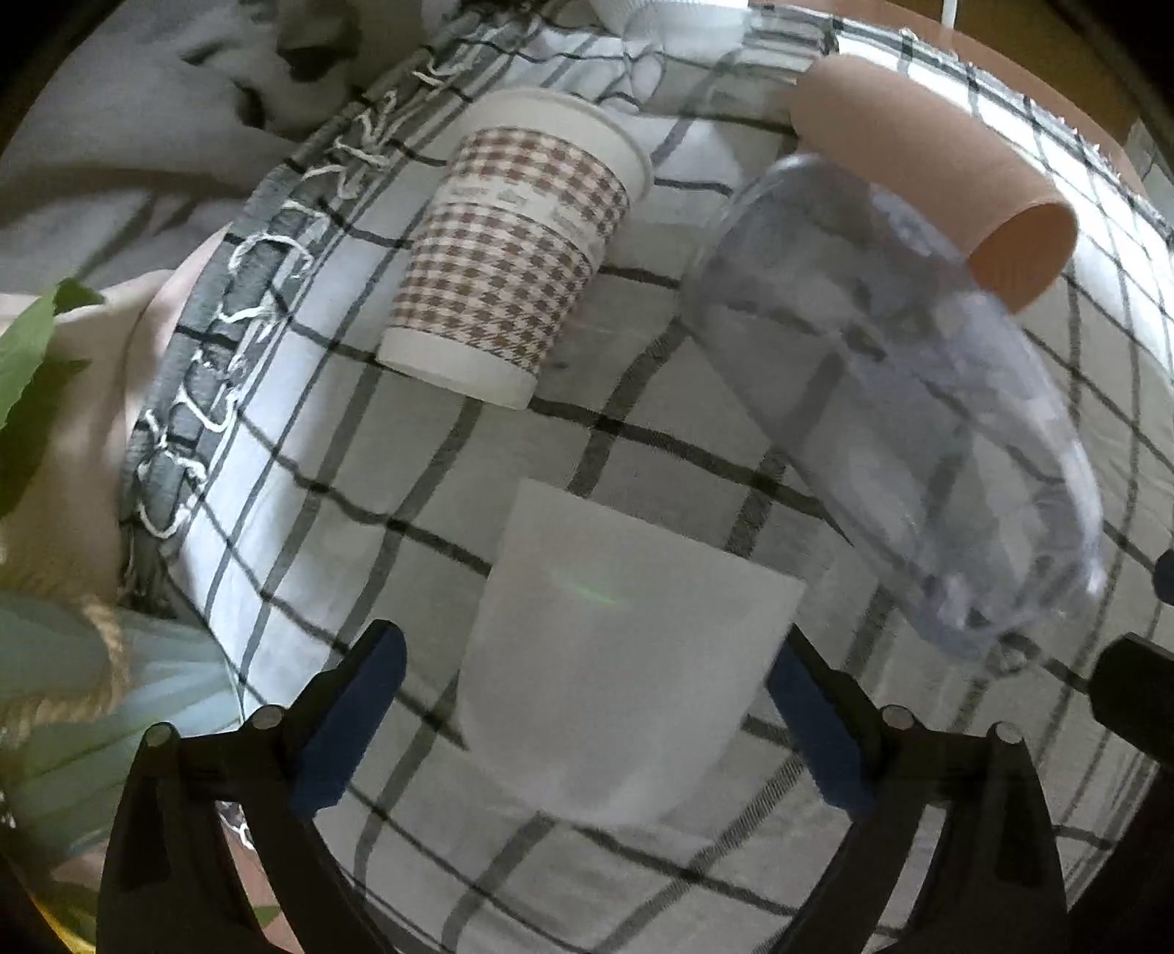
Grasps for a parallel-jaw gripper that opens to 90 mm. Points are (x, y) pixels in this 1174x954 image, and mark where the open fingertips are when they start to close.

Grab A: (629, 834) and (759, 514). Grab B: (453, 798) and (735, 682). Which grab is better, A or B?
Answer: A

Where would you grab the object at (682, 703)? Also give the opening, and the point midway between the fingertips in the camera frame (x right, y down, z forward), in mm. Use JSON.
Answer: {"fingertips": [[478, 596], [773, 723]], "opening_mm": 78, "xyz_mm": [9, 38, 98]}

